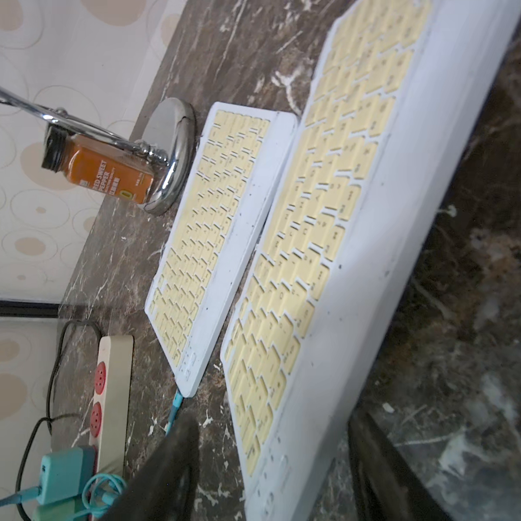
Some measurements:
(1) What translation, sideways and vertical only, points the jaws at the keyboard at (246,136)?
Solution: 2.6 centimeters left and 6.3 centimeters up
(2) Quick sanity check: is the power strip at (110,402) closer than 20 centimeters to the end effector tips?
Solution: no
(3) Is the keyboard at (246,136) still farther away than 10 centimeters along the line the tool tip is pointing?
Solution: yes
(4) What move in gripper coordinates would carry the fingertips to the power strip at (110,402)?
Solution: 19.9 centimeters left, 21.6 centimeters down and 17.9 centimeters forward
